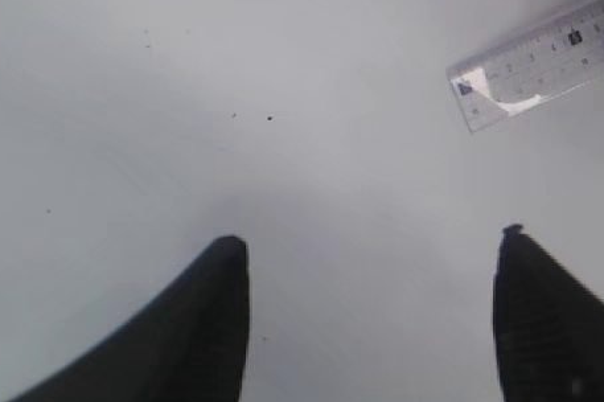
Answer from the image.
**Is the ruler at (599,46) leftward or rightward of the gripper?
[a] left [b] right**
b

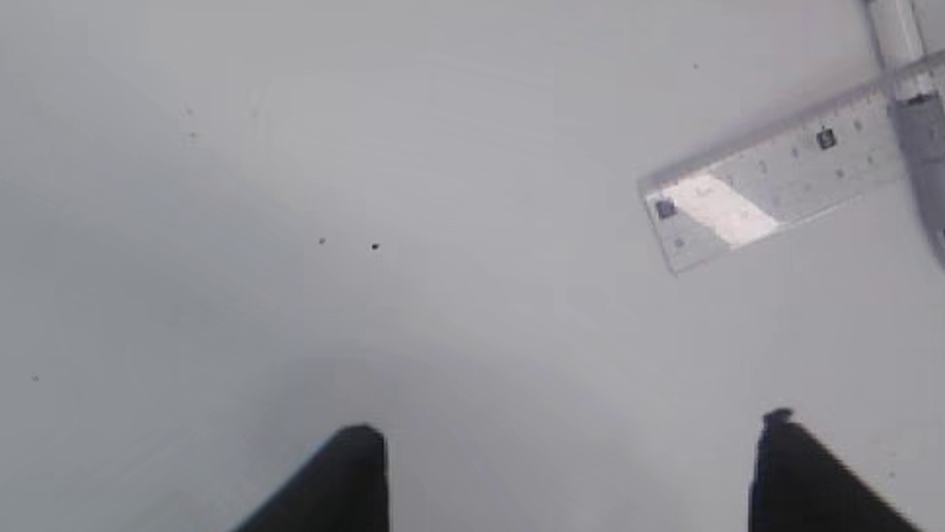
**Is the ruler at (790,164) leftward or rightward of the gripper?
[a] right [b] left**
a

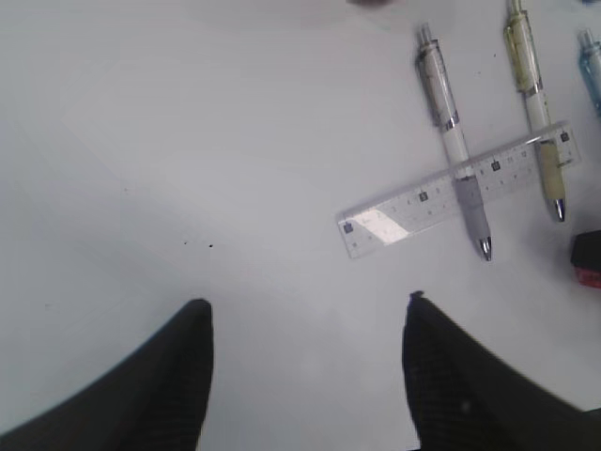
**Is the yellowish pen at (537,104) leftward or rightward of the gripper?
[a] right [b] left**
a

